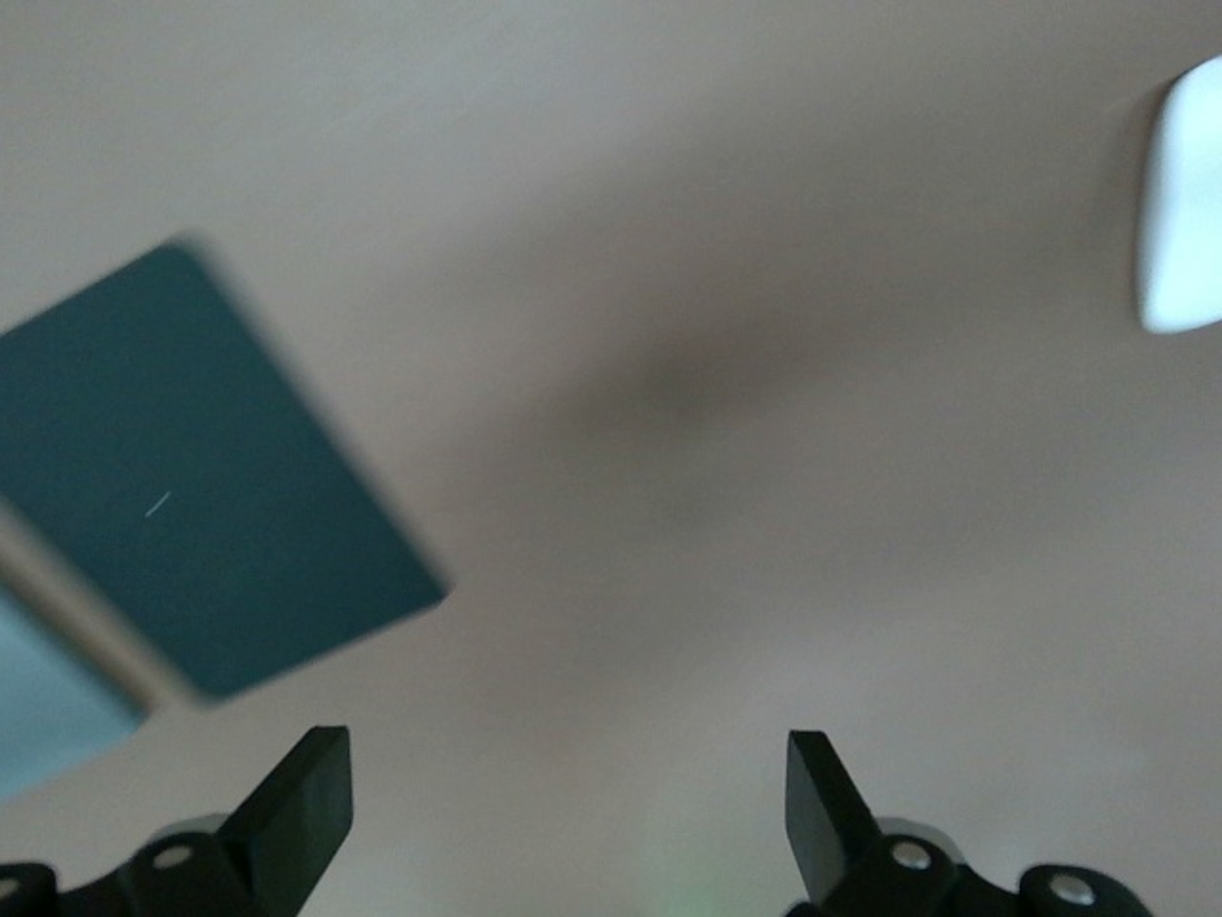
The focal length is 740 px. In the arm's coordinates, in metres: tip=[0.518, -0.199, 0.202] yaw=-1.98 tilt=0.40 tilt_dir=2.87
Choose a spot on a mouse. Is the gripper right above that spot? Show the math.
Mouse: pixel (1184, 201)
Spot straight below the gripper: (566, 397)
Offset right in the image: about 0.266 m
Offset up in the image: about 0.081 m
Image right, in the arm's axes = (cos(yaw), sin(yaw)) = (cos(-1.98), sin(-1.98)) = (-0.398, -0.917)
Image up, in the arm's axes = (-sin(yaw), cos(yaw)) = (0.917, -0.398)
Move = offset right * image right + offset up * image up = 0.266 * (-0.398, -0.917) + 0.081 * (0.917, -0.398) = (-0.032, -0.276) m
Goal = tip + move = (0.518, -0.199) + (-0.032, -0.276) = (0.486, -0.475) m
Length of the move = sqrt((-0.032)^2 + (-0.276)^2) = 0.278 m
Lined up (within 0.02 m)? 0.278 >= 0.02, so no
